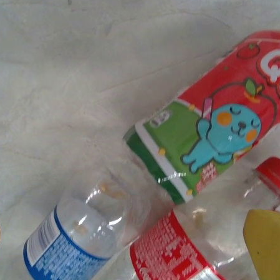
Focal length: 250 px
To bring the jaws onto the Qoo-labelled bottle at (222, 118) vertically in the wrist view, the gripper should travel 0.7 in up.
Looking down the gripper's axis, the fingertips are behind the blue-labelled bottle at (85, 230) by 2.0 in.
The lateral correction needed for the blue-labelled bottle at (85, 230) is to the left.
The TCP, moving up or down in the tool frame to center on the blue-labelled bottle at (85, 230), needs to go 2.4 in down.
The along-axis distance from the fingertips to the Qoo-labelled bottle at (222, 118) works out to 2.4 in.
